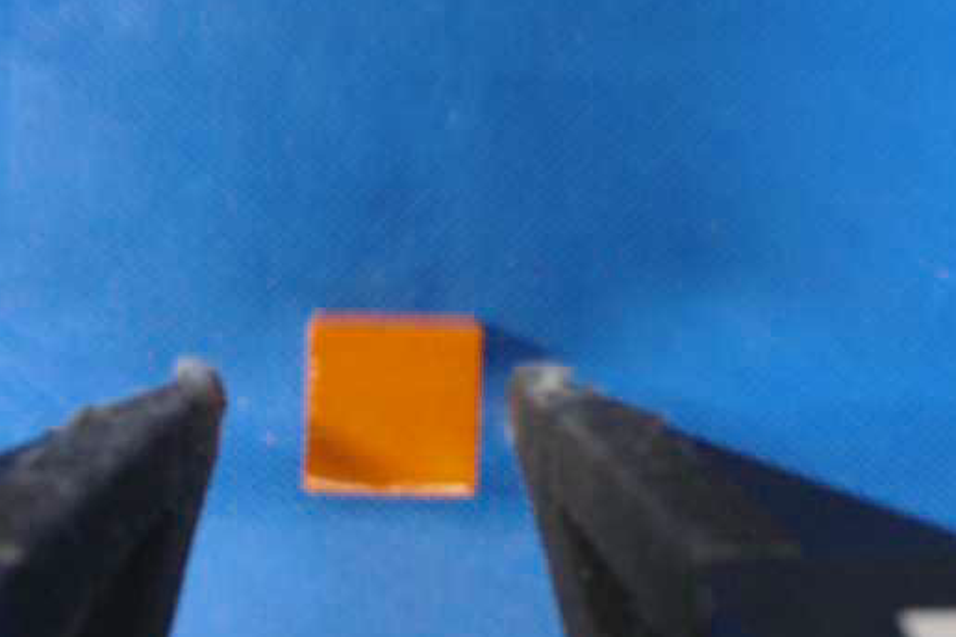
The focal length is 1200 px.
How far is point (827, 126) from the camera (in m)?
0.20
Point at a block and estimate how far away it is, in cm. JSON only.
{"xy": [395, 402], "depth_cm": 17.7}
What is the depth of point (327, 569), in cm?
20.4
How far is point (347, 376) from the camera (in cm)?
17.7
